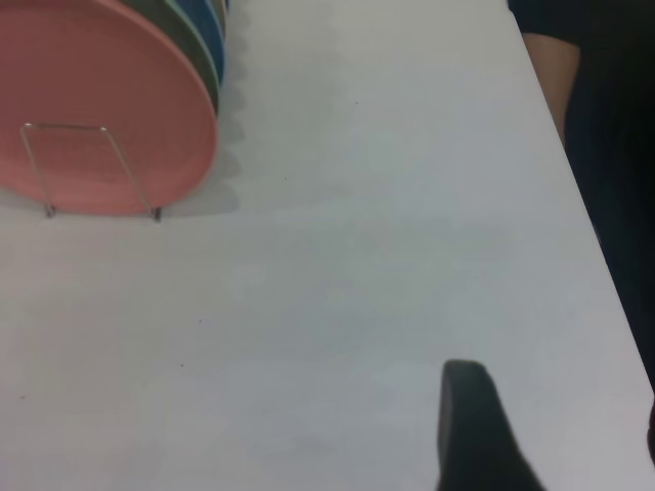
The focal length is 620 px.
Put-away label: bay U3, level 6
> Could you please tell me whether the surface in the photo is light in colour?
Yes, the surface is a pale, whitish colour.
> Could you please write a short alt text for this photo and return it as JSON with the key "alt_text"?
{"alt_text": "Colourful plates standing in a wire rack on a white surface"}
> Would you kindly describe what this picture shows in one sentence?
A row of coloured plates, with a pink one in front, stands in a wire rack on a pale surface, with a dark gripper finger at the bottom and something black at the right edge.
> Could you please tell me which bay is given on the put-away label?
The label gives bay U3.
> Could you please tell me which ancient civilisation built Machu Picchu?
Machu Picchu was built by the Inca.
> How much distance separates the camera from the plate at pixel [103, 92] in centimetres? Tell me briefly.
Roughly 42.3 centimeters.
